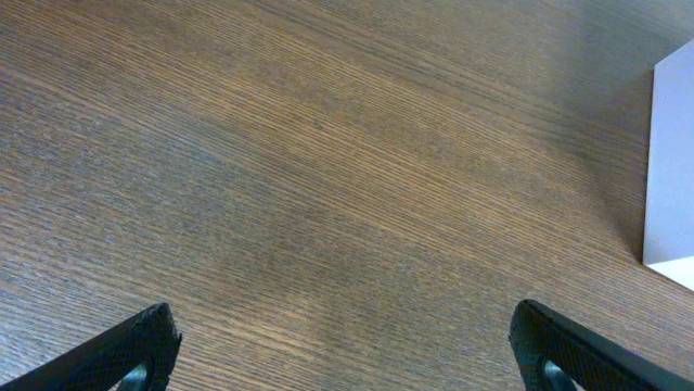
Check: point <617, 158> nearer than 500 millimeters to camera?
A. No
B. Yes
B
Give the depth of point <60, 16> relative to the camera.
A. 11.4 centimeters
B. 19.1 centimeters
B
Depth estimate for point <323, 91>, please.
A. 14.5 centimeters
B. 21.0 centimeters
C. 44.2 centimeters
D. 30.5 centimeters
B
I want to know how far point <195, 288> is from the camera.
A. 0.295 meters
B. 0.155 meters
B
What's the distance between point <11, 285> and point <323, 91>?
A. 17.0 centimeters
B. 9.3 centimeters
A
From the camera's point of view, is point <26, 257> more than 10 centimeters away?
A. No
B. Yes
B
